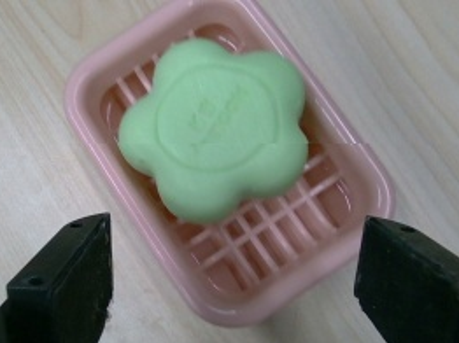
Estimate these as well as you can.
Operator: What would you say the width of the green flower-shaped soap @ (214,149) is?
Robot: Around 0.056 m
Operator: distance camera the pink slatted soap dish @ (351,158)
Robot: Around 0.140 m
